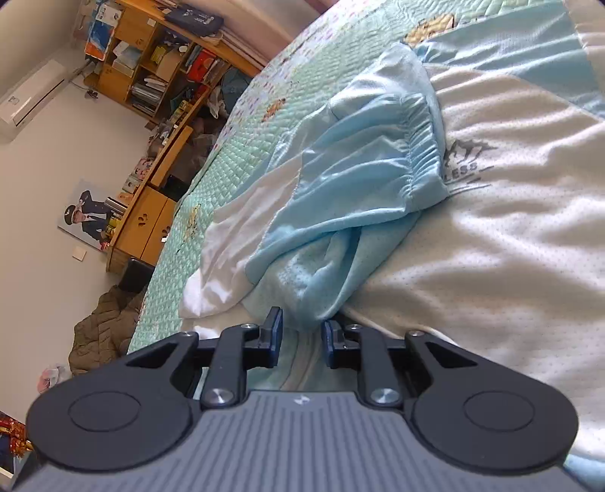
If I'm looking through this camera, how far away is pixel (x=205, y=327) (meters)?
Roughly 0.302 meters
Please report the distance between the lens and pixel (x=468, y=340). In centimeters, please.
Roughly 9.4 centimeters
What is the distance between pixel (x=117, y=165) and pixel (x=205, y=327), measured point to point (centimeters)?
Roughly 213.0 centimeters
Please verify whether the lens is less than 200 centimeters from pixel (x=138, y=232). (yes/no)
Yes
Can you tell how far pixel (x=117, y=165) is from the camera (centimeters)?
Roughly 180.2 centimeters
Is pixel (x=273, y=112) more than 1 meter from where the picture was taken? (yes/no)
No
